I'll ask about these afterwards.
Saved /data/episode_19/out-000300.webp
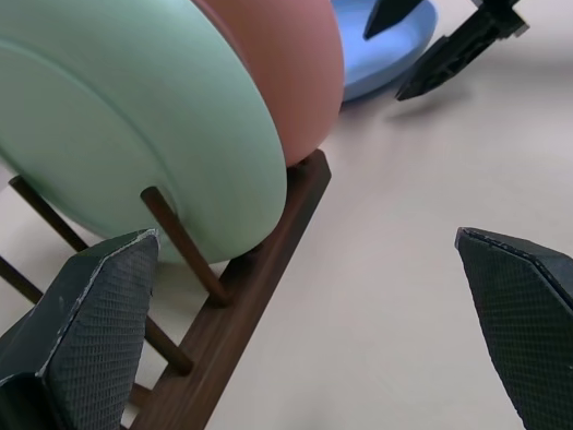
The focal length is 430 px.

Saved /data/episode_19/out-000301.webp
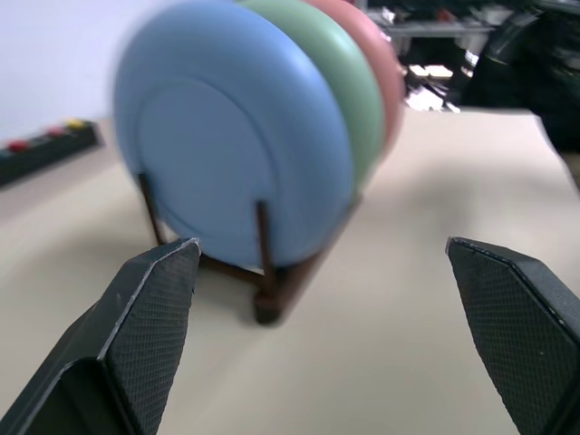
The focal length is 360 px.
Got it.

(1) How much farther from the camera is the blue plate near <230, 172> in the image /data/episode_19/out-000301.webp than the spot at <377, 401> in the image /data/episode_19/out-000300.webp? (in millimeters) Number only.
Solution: 49
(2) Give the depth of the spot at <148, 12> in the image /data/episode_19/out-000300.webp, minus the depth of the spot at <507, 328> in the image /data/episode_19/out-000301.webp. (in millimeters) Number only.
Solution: 56
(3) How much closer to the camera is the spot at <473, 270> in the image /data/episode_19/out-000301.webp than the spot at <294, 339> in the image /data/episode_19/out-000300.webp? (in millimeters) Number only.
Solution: 124
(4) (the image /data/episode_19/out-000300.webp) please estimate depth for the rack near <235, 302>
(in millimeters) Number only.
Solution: 220
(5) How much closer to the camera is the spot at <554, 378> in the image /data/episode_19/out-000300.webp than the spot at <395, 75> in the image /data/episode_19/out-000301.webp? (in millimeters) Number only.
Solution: 235
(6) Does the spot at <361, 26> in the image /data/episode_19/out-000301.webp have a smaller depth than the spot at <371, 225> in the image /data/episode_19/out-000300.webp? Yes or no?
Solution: no
